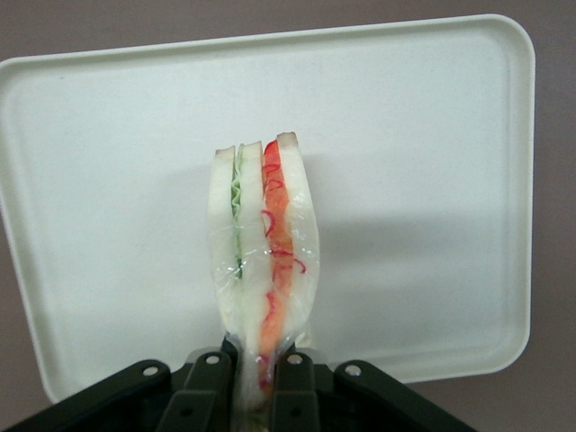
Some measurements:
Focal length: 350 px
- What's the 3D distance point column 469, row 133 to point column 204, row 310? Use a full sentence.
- The real-world distance between point column 469, row 133 and point column 204, row 310 is approximately 24.0 cm.
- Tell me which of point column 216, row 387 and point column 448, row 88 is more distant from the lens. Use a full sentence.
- Of the two, point column 216, row 387 and point column 448, row 88, the farther is point column 448, row 88.
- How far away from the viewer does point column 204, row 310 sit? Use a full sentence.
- The z-distance from the camera to point column 204, row 310 is 27.1 cm.
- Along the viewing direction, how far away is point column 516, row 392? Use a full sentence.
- The estimated depth of point column 516, row 392 from the camera is 29.3 cm.
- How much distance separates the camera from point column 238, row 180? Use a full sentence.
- The range from the camera to point column 238, row 180 is 16.3 cm.
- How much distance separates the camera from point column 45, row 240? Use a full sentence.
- In this image, the depth of point column 45, row 240 is roughly 25.7 cm.
